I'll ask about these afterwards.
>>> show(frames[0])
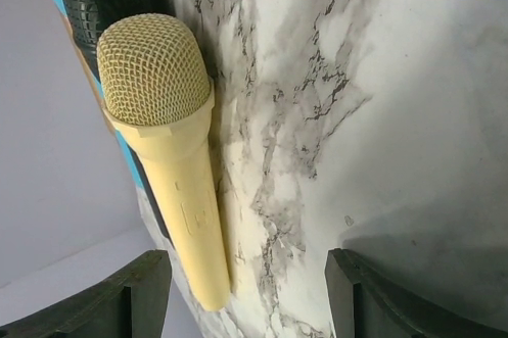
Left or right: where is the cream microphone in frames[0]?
left
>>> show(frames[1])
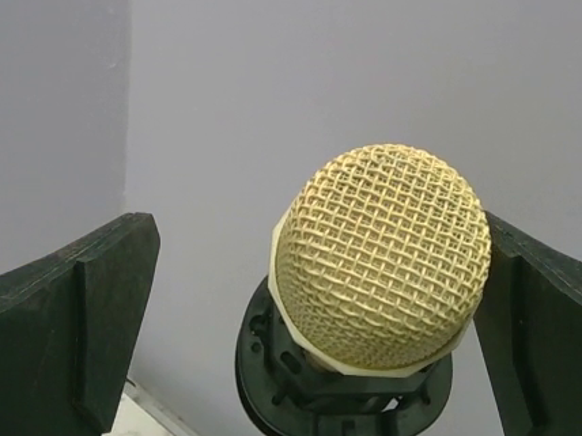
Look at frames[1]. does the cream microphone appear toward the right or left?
right
